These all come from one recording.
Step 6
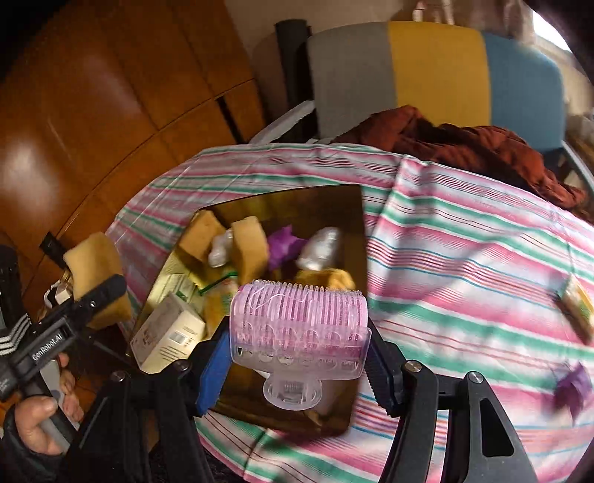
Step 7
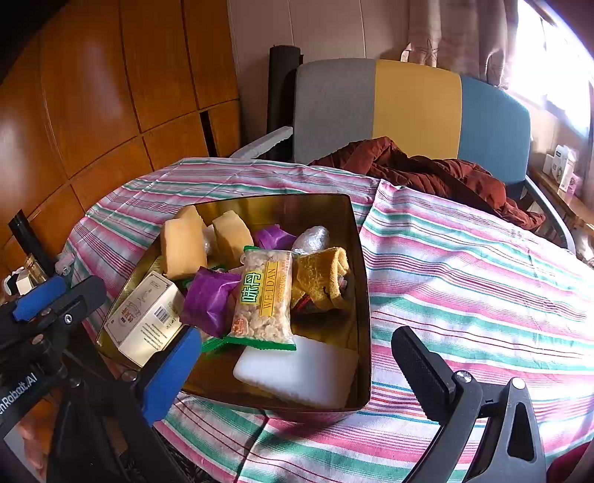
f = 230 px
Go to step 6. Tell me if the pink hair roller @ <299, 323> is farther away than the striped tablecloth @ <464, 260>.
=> no
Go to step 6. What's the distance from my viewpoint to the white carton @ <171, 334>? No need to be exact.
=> Approximately 9 inches.
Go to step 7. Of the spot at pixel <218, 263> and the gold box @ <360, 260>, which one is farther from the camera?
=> I'd go with the spot at pixel <218, 263>.
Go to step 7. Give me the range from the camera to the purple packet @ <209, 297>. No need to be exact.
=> It's about 8 inches away.
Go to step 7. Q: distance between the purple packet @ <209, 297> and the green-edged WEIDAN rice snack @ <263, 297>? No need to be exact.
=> The distance is about 2 inches.
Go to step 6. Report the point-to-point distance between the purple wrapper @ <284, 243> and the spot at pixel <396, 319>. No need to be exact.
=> I get 6 inches.
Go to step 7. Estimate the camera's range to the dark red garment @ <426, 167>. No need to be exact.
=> Depth: 20 inches.
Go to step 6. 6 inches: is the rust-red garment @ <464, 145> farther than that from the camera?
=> yes
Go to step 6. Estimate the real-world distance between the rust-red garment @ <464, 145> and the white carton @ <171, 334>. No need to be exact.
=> It comes to 25 inches.
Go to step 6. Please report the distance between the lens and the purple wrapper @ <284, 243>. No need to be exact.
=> Maybe 11 inches.
